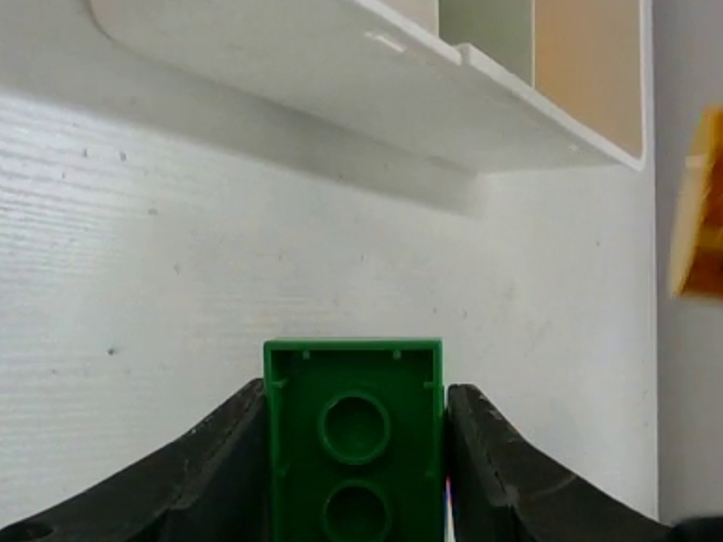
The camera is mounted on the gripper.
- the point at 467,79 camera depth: 25.3 centimetres
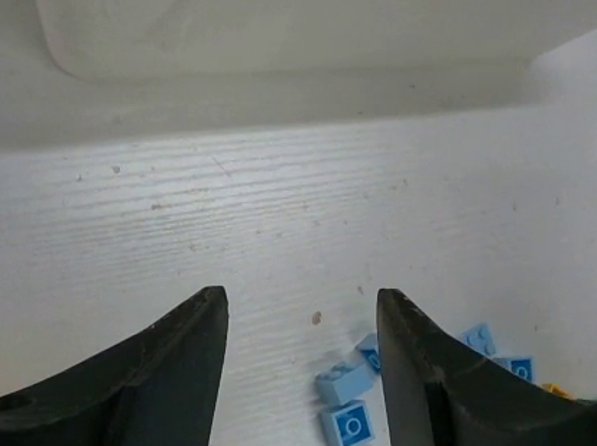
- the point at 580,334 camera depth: 29.1 centimetres
